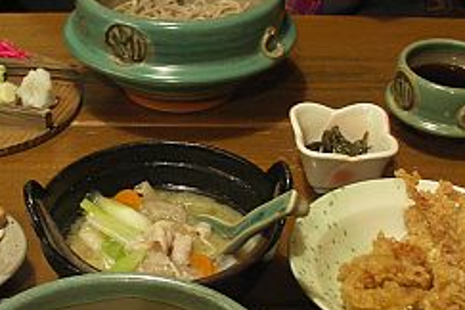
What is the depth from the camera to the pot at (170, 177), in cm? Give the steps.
Edge pixels: (22, 197), (283, 224)
Real size parallel to the image plane ≈ 18.2 cm
Apparent size = √((283 - 22)² + (224 - 197)²) = 262 px
Focal length ≈ 990 px
Distance = focal length · real size / apparent size = 990 · 18.2 / 262 = 68.8 cm
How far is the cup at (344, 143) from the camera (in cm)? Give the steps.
Edge pixels: (295, 147), (399, 147)
Real size parallel to the image plane ≈ 8.4 cm
Apparent size = 399 - 295 = 104 px
Distance = focal length · real size / apparent size = 990 · 8.4 / 104 = 80.0 cm
